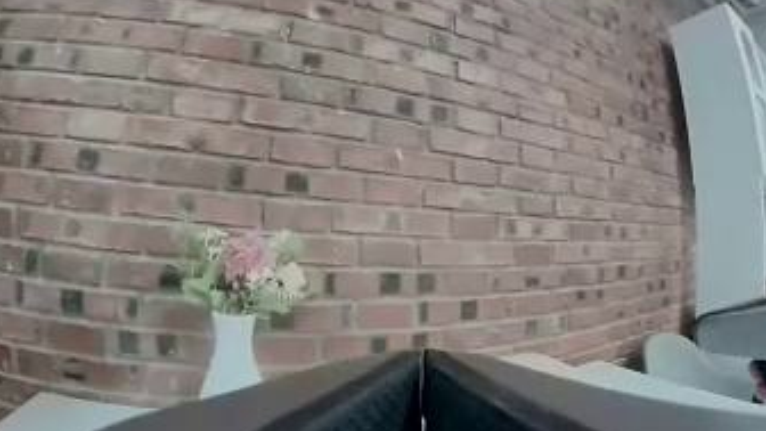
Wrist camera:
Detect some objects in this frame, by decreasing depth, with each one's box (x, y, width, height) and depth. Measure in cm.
1. white chair: [643, 333, 112, 68], 85.4 cm
2. white flower vase: [201, 312, 61, 87], 40.8 cm
3. flower bouquet: [178, 228, 130, 169], 40.8 cm

